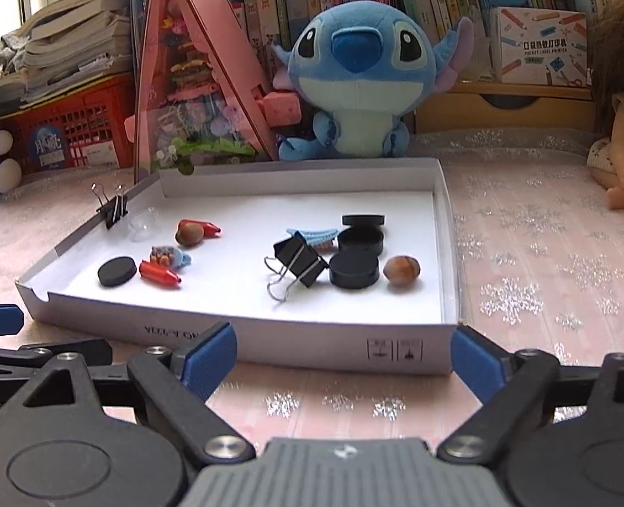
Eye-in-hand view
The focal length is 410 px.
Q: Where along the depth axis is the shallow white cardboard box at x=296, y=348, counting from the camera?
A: 0.202 m
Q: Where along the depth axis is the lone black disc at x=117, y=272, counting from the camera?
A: 0.299 m
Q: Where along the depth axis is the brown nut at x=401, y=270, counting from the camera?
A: 0.253 m
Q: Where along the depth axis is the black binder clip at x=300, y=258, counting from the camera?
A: 0.260 m
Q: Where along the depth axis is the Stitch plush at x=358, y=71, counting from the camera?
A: 0.347 m
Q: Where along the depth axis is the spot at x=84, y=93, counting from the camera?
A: 0.491 m
